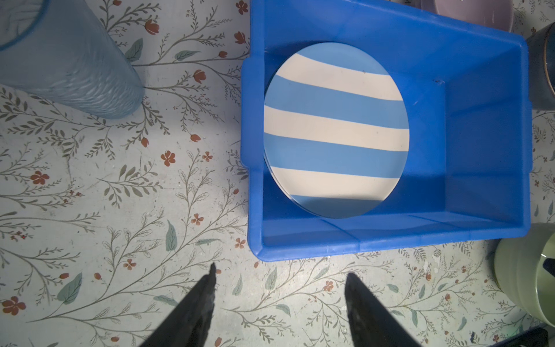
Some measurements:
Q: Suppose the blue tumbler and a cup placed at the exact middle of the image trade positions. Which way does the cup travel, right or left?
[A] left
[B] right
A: [A] left
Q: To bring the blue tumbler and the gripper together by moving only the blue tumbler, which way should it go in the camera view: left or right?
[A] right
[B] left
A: [A] right
